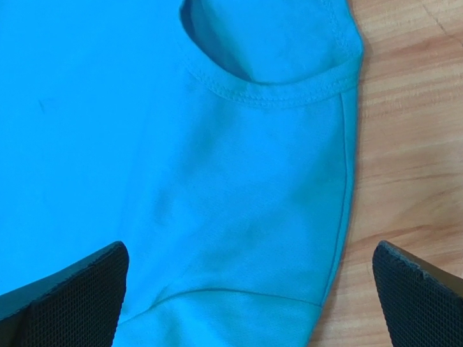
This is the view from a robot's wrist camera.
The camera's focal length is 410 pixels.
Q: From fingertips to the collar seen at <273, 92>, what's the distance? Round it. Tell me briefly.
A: The separation between the fingertips and the collar seen at <273, 92> measures 12 cm.
